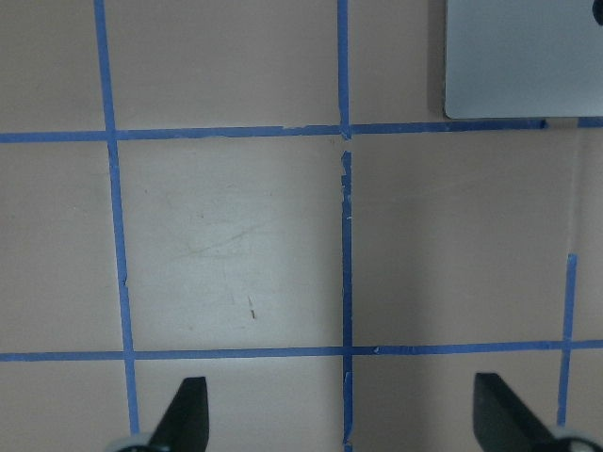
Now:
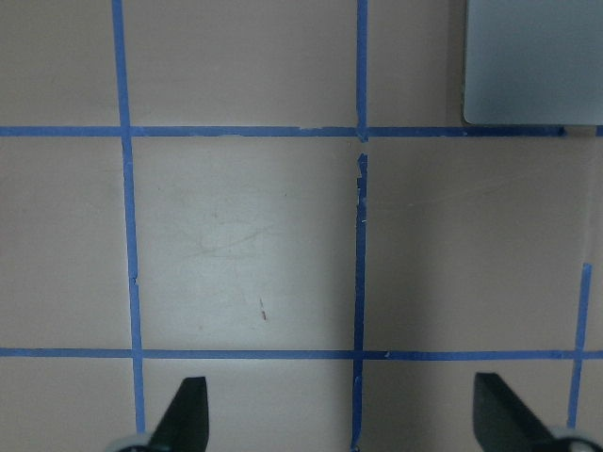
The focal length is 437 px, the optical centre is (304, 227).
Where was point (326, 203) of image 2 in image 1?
[311, 201]
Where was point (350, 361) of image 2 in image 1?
[340, 357]
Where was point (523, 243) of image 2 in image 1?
[508, 236]
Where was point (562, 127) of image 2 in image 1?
[543, 120]
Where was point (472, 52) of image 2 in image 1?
[452, 47]
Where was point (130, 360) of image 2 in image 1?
[122, 362]
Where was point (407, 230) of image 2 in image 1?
[393, 226]
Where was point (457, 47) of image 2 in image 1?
[437, 43]
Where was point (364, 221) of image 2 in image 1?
[349, 218]
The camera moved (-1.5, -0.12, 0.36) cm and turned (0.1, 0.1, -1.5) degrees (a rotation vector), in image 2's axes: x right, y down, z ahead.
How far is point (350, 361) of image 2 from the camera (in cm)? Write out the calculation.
In image 1: (340, 357)
Lens distortion: small
Corrected for the turn = (340, 357) rotated by (-0.1, -0.1, 1.5) degrees = (336, 359)
Disparity in x = 336 − 350 = -14 px
Pixels from centre = 336 − 304 = 32 px
Depth = (focal length × move right − pixels from centre × move ahead) / disparity = (437 × (-1.5) − 32 × 0.36) / (-14) = (-655.5 − 11.52) / (-14) = -667.02 / (-14) = 47.6 cm
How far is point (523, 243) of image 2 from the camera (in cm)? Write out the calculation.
In image 1: (508, 236)
Lens distortion: small
Corrected for the turn = (508, 236) rotated by (-0.1, -0.1, 1.5) degrees = (507, 242)
Disparity in x = 507 − 523 = -16 px
Pixels from centre = 507 − 304 = 203 px
Depth = (focal length × move right − pixels from centre × move ahead) / disparity = (437 × (-1.5) − 203 × 0.36) / (-16) = (-655.5 − 73.08) / (-16) = -728.58 / (-16) = 45.5 cm
